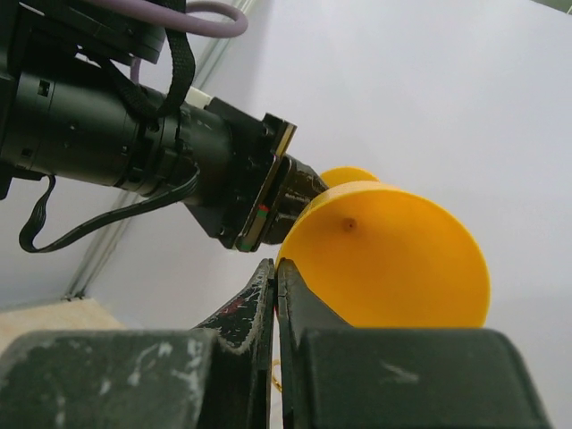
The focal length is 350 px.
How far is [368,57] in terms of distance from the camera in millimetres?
667

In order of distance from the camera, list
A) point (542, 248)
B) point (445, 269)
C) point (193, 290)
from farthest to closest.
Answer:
point (193, 290)
point (542, 248)
point (445, 269)

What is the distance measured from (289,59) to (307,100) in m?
0.097

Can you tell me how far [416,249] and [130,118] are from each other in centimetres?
14.6

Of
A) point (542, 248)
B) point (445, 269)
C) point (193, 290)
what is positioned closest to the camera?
point (445, 269)

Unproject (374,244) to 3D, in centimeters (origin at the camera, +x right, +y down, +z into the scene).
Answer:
(4.4, 1.3, 17.4)

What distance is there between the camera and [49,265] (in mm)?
694

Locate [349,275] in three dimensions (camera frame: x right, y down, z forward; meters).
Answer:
(0.033, 0.030, 0.179)

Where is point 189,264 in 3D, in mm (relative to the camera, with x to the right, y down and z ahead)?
(-204, 99, 746)

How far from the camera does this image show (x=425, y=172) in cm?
63.0

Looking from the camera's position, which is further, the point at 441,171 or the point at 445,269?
the point at 441,171

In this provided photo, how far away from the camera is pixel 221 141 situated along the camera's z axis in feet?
0.641

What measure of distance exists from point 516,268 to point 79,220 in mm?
815

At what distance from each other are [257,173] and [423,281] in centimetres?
10.0

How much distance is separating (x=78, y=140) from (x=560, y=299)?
69.6 cm

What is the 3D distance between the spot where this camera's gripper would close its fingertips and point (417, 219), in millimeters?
65

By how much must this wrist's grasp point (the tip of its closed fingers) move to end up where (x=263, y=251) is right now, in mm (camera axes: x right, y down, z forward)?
(-42, 49, 559)

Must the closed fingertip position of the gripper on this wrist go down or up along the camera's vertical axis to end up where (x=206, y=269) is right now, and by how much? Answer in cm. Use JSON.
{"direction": "down", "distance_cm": 8.9}

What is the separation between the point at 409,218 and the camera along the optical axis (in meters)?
0.156

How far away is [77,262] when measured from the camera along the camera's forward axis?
75.4 centimetres

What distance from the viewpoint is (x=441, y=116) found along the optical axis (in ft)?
2.051

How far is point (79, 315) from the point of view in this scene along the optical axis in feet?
2.241

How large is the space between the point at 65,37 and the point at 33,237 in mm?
97

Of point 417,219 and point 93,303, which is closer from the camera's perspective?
point 417,219

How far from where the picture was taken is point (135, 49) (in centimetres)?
15.3

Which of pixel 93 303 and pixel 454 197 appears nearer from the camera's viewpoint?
pixel 454 197

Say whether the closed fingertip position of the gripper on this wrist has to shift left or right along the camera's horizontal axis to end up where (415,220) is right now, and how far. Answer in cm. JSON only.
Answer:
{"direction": "right", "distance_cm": 6.1}
